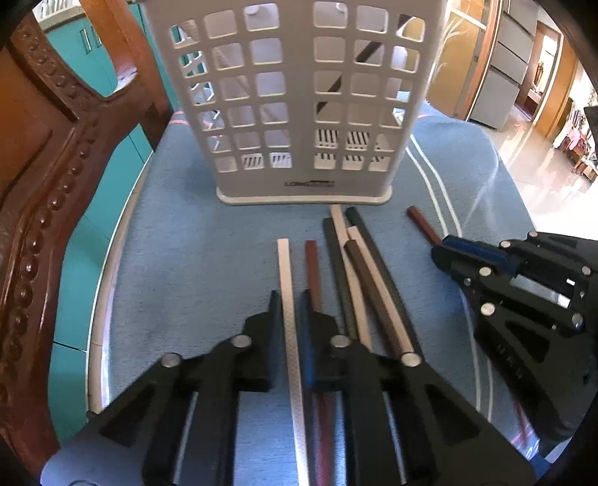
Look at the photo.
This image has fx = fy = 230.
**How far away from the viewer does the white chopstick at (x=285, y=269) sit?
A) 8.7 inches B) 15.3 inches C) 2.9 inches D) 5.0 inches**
D

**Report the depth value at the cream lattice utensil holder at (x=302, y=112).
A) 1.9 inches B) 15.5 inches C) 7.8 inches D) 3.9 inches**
D

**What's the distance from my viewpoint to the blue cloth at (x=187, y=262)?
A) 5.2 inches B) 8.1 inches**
A

